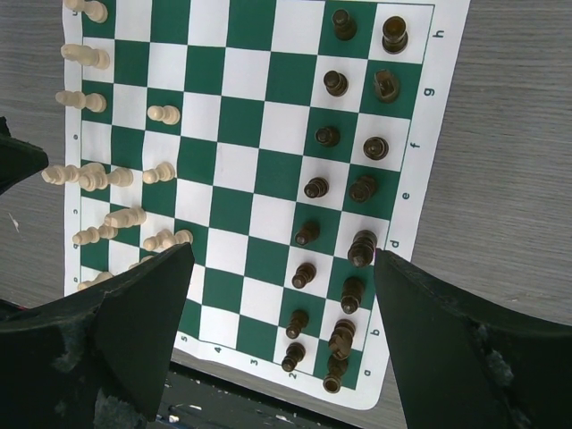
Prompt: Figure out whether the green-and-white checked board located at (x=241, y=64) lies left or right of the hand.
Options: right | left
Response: left

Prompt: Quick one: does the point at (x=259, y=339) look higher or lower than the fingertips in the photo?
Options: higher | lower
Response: lower

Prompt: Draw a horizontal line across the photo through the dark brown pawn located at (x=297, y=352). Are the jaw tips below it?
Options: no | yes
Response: no

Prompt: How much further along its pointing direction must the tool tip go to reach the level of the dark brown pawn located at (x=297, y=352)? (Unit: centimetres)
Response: 1.6 centimetres

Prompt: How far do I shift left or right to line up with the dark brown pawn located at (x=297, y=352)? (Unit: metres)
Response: right by 0.011 metres

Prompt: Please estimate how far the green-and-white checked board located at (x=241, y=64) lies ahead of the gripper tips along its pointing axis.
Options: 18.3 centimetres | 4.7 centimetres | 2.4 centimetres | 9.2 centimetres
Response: 18.3 centimetres

